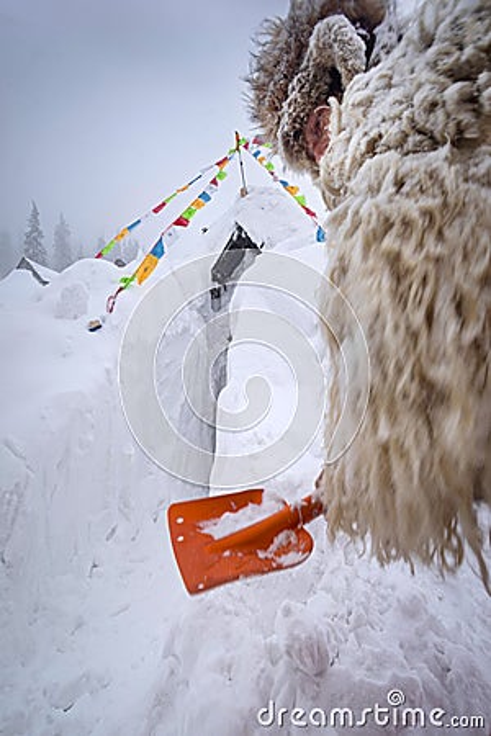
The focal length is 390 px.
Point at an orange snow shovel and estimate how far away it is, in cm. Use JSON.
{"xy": [241, 543], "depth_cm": 77.0}
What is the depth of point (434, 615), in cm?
81.4
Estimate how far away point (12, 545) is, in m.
0.946
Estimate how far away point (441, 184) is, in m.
0.487
